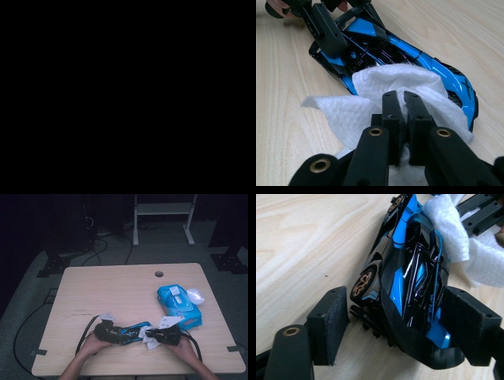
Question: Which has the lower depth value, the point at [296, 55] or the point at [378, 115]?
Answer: the point at [378, 115]

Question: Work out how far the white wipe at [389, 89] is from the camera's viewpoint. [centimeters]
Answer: ~10.0 centimeters

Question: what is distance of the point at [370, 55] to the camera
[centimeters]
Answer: ~15.4 centimeters

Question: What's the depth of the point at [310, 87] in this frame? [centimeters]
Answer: ~16.8 centimeters

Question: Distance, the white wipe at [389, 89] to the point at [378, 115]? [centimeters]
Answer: ~2.1 centimeters

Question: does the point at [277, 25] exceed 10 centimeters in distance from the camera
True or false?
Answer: true

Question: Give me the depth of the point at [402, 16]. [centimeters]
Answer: ~24.3 centimeters

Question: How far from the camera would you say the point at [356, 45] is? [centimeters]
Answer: ~15.7 centimeters

